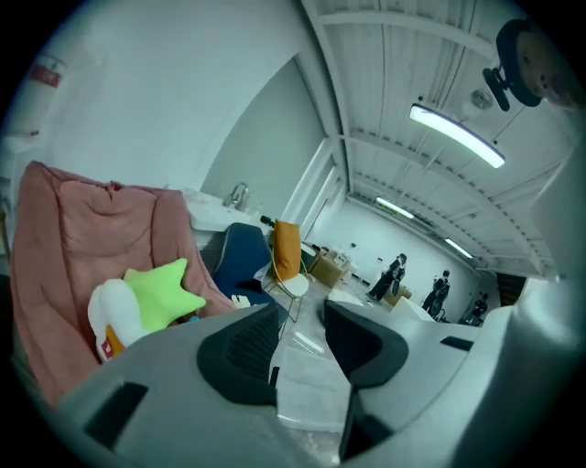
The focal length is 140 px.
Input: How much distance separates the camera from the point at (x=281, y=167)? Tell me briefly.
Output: Estimated at 1.67 m.
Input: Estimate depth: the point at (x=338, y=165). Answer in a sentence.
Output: It's roughly 3.05 m from the lens.
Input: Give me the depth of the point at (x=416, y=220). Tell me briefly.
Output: 3.58 m from the camera.
